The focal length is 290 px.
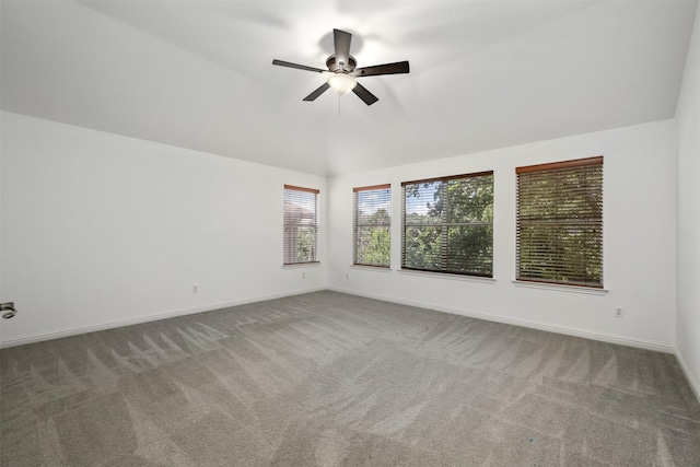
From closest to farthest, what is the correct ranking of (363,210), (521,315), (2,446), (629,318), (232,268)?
1. (2,446)
2. (629,318)
3. (521,315)
4. (232,268)
5. (363,210)

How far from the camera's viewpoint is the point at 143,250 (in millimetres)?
4152

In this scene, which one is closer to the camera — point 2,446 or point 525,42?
point 2,446

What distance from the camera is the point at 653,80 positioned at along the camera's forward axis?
2852 millimetres

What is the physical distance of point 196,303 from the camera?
4.67 metres

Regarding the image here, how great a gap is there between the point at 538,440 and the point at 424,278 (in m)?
3.28

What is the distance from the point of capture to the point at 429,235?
201 inches

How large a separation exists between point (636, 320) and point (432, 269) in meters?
2.54

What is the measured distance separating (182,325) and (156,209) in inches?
67.1

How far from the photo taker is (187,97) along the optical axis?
12.1 feet

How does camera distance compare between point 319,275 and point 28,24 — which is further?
point 319,275

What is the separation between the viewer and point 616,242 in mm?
3422

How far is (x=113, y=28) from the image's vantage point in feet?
8.95

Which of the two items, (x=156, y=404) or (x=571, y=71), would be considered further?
(x=571, y=71)

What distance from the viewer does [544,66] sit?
2992 millimetres

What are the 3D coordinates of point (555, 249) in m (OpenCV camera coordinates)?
(2.70, 0.22, 3.87)

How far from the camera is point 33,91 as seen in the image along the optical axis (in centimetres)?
310

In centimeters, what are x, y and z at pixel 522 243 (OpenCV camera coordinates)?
(242, 14, 412)

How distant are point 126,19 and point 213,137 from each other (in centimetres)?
187

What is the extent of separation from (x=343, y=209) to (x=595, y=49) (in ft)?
14.9

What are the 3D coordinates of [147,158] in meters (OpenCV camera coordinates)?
(-2.89, -1.07, 4.19)

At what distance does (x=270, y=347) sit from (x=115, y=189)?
9.76ft

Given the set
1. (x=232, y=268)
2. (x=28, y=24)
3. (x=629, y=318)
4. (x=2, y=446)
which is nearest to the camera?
(x=2, y=446)
